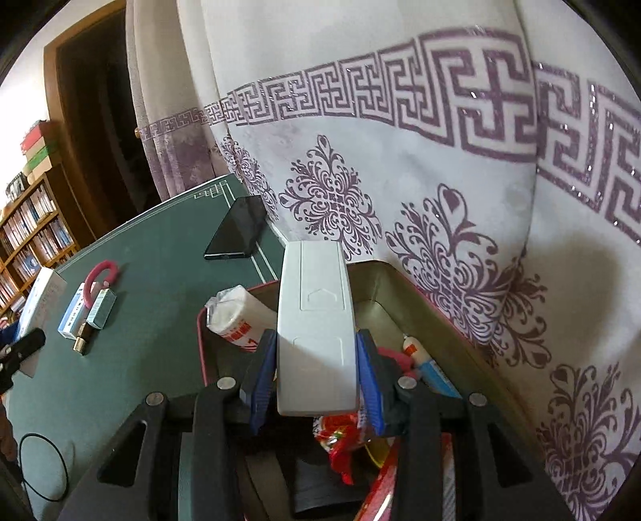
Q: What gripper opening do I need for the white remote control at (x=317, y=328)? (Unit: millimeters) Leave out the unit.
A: 37
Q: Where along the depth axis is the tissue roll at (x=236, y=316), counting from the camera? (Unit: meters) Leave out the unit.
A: 0.152
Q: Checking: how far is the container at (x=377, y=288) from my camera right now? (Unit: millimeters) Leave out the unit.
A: 243
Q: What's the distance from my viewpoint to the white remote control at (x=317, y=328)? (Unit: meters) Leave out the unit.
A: 0.115
